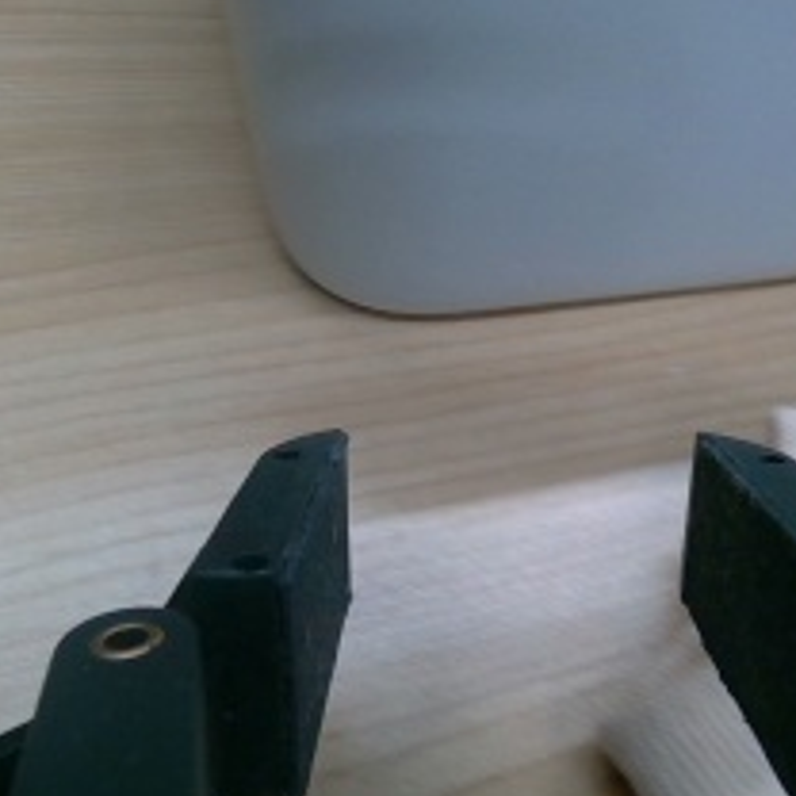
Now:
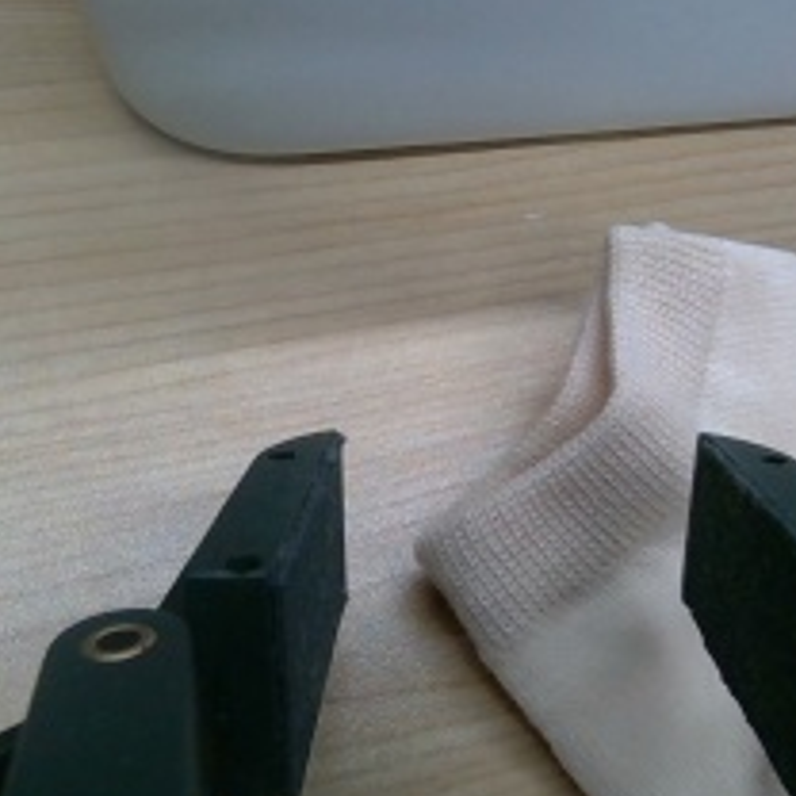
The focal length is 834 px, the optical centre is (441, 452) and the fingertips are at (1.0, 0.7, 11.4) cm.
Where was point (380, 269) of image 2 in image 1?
[536, 428]
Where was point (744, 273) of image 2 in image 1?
out of view
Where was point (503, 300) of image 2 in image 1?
[655, 458]
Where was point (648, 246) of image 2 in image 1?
out of view
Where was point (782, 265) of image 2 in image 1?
out of view
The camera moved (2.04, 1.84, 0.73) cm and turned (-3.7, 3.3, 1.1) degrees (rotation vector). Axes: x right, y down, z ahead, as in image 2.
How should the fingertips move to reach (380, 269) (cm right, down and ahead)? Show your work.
Match in image 1: (536, 428)
Lens distortion: small
With the camera's turn undone = (536, 428) rotated by (3.7, -3.3, -1.1) degrees = (487, 373)
Shift in x = 487 - 380 = 107 px
Pixels from centre = 487 - 441 = 46 px
Depth = (focal length × move right - pixels from centre × move ahead) / shift = (834 × 2.04 - 46 × 0.73) / 107 = (1701.36 - 33.58) / 107 = 1667.78 / 107 = 15.6 cm
Right of the camera = (x - centre x) × depth / focal length = (380 - 441) × 15.6 / 834 = -1.1 cm
Down from the camera = (y - centre y) × depth / focal length = (269 - 452) × 15.6 / 834 = -3.4 cm
From the fingertips = (right, down, depth) - fingertips = (-1.1, -3.4, 15.6) - (1.0, 0.7, 11.4) = (-2.1, -4.1, 4.2) cm
Between the fingers? no
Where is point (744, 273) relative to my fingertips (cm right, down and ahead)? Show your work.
Match in image 1: out of view, so can't triangulate
Depth by eye ≈ 13.3 cm
Right of the camera = (x - centre x) × depth / focal length = (744 - 441) × 13.3 / 834 = 4.8 cm
Down from the camera = (y - centre y) × depth / focal length = (273 - 452) × 13.3 / 834 = -2.9 cm
From the fingertips = (right, down, depth) - fingertips = (4.8, -2.9, 13.3) - (1.0, 0.7, 11.4) = (3.8, -3.6, 1.9) cm
Between the fingers? no
